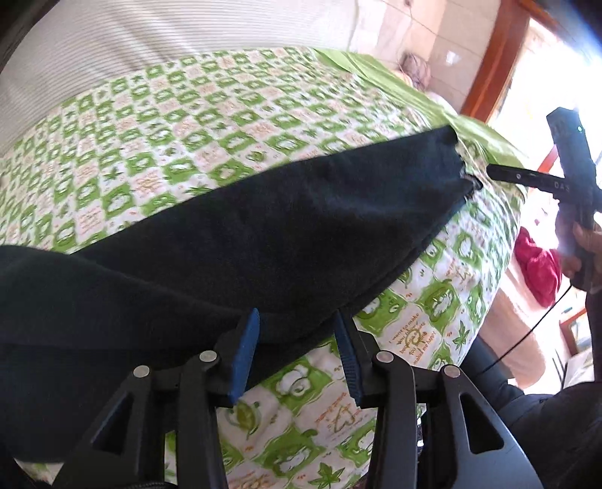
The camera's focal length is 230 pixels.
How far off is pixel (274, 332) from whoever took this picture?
13.9 cm

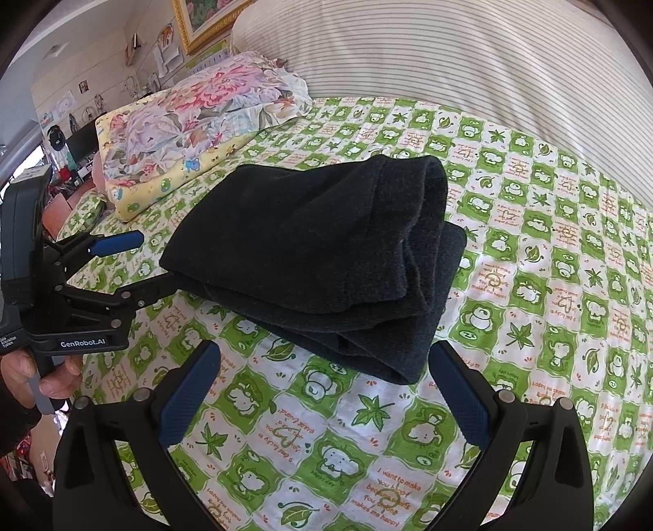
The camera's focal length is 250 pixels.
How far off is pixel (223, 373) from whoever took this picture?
17.7 cm

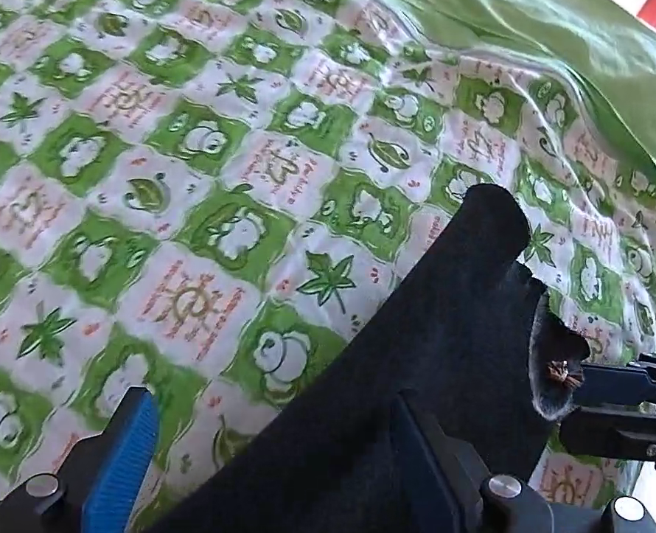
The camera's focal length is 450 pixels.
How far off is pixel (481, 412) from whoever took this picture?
15.3 cm

